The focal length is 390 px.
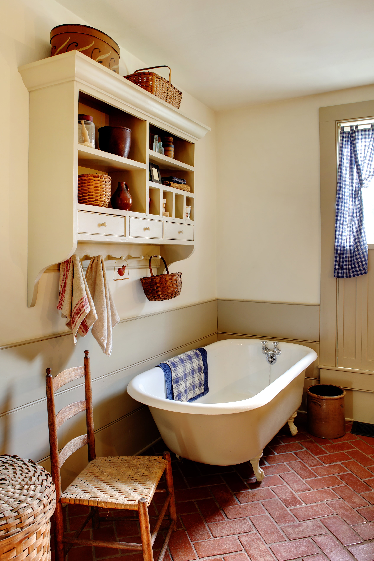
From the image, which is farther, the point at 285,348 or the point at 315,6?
the point at 285,348

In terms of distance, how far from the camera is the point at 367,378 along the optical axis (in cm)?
323

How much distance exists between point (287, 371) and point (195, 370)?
0.71m

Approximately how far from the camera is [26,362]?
1.89 m

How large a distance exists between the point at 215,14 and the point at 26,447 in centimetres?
249

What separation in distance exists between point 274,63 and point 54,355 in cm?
246

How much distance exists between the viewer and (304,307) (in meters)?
3.47

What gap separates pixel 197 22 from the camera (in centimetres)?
226

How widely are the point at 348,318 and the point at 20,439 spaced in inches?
104

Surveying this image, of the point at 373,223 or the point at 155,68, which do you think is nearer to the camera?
the point at 155,68

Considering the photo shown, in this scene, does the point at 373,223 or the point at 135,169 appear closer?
the point at 135,169

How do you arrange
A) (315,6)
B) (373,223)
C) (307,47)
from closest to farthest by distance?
(315,6)
(307,47)
(373,223)

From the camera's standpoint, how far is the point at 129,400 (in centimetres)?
263

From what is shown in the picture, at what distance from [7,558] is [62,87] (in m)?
1.82

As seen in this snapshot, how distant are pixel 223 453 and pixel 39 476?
1.13 meters

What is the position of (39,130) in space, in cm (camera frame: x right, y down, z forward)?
(-69, -71, 185)

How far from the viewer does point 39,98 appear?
185cm

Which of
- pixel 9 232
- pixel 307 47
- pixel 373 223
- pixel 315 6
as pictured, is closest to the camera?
pixel 9 232

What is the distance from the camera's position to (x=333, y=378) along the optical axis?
3358 mm

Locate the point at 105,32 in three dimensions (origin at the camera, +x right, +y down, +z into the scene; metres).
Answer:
(-0.49, -1.50, 2.39)

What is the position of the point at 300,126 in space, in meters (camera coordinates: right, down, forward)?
(0.99, -1.35, 3.44)

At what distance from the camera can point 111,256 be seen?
7.99 feet

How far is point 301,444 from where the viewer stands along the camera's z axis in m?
2.95
